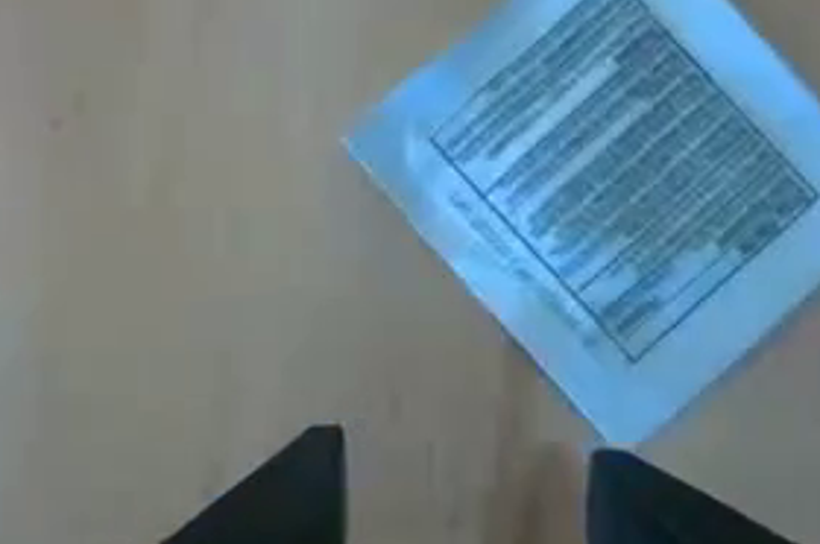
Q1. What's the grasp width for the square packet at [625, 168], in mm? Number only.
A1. 53

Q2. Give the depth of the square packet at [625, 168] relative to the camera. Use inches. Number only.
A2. 5.1

